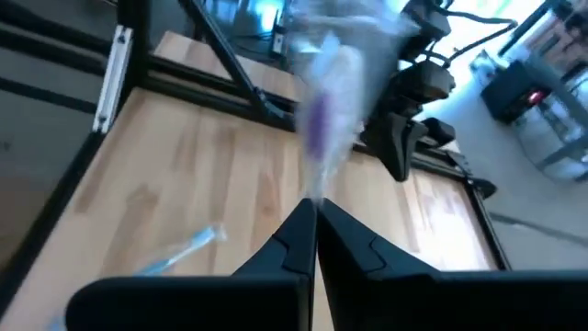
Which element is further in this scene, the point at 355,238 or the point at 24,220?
the point at 24,220

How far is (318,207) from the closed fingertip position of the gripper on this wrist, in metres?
0.013

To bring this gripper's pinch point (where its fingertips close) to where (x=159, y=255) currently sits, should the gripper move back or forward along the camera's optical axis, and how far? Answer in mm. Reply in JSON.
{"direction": "forward", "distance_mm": 252}

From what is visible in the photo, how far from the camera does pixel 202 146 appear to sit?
18.86 inches

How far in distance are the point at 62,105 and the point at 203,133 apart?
0.654 feet

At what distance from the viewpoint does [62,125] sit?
0.410m

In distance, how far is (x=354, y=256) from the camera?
6.6 cm

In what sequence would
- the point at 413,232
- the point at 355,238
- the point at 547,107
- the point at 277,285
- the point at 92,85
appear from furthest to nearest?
the point at 547,107 > the point at 413,232 > the point at 92,85 > the point at 355,238 > the point at 277,285

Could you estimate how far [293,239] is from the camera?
0.239 feet

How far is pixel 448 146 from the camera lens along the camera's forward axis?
73.5 centimetres

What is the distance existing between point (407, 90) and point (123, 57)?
393 millimetres

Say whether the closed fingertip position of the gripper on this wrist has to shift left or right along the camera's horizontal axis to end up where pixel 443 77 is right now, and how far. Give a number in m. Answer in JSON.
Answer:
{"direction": "right", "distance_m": 0.164}

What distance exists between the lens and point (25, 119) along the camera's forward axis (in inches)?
15.58

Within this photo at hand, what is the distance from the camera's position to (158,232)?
37.7 centimetres

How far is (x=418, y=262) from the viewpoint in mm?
63

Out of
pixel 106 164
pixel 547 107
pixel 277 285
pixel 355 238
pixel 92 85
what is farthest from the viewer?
pixel 547 107

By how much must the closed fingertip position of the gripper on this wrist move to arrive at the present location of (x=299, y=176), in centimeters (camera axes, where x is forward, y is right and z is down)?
(41.0, 0.0, 0.7)

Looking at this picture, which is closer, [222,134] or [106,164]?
[106,164]

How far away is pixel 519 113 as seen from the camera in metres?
2.889

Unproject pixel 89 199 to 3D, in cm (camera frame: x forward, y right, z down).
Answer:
(36.8, -25.2, 4.7)

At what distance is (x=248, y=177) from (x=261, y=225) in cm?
8.3

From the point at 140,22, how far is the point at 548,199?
316.0 centimetres

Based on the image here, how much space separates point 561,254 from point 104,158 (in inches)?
111.96

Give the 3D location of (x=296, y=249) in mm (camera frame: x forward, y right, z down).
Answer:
(68, 1, 20)

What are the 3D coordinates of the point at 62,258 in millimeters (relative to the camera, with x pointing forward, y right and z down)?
(323, -250, 105)

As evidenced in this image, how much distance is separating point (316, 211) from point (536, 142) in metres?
3.690

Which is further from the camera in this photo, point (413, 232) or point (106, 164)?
point (413, 232)
